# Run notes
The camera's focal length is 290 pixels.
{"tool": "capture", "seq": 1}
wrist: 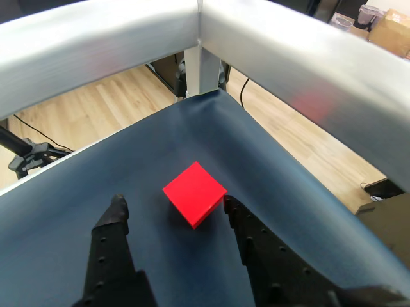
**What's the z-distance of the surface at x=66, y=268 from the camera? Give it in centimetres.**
13.9

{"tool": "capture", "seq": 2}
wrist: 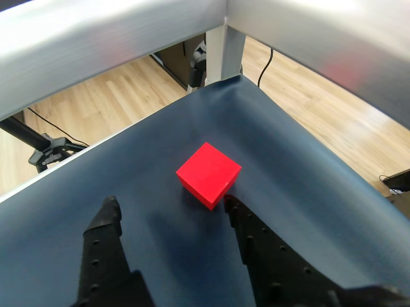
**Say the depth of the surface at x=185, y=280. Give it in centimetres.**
13.5

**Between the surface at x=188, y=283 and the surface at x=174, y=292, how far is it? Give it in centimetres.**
0.9

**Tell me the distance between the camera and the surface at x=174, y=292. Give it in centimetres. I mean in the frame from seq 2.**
13.1

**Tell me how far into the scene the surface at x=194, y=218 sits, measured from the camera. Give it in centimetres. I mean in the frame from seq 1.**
14.5

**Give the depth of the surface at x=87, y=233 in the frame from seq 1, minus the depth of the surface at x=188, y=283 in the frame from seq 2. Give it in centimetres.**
2.1

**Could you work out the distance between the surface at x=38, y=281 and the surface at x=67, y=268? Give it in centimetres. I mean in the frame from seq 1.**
2.2

